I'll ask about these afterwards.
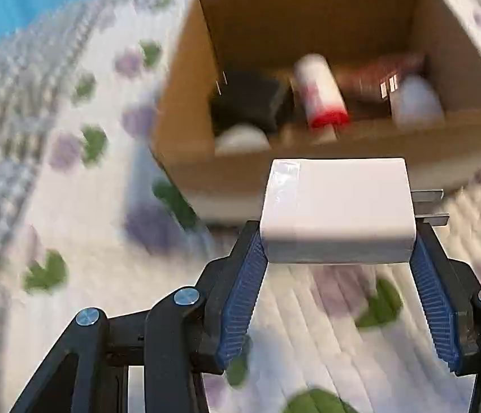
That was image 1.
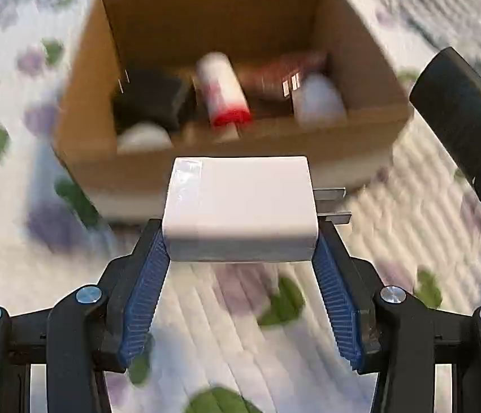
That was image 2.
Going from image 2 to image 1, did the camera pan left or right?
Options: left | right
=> left
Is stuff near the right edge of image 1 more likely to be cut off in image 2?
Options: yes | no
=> no
